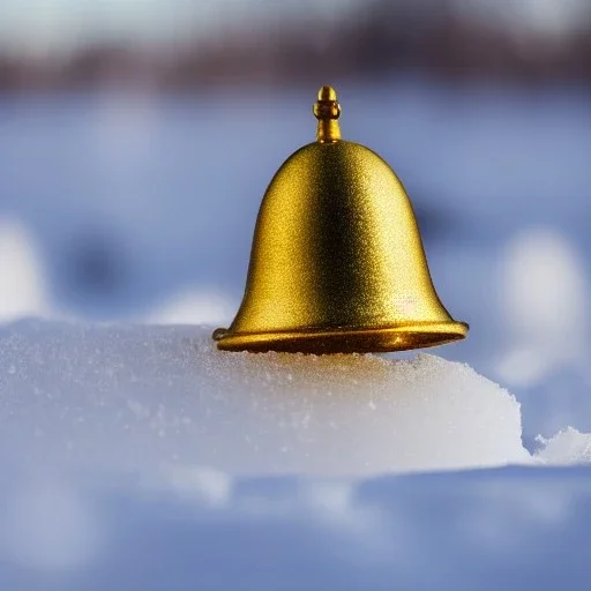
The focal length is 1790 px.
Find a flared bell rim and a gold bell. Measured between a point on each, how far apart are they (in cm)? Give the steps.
Flared bell rim: at (345, 339), depth ≈ 36.0 cm
Gold bell: at (336, 257), depth ≈ 35.1 cm
Gap in the image plane ≈ 1.6 cm
Depth gap = 36.0 − 35.1 = 0.9 cm
Straight-line distance = √(gap in the image plane² + depth gap²) = √(1.6² + 0.9²) = 1.8 cm
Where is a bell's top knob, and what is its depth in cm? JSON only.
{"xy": [327, 116], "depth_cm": 36.0}
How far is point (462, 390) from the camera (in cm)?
36.3
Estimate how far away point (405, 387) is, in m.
0.357
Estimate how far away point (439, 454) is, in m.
0.349
